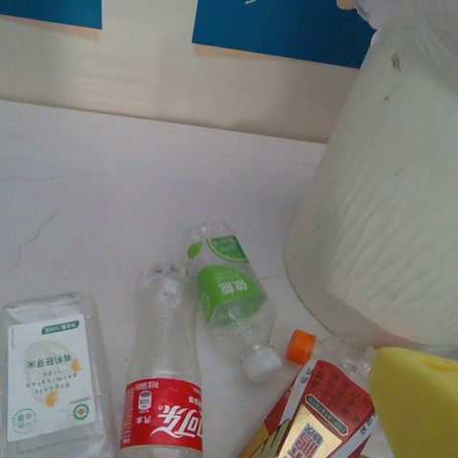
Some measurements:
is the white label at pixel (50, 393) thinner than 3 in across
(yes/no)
yes
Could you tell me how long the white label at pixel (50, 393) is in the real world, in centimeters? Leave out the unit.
8.4
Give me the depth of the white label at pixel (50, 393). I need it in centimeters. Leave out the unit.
27.5
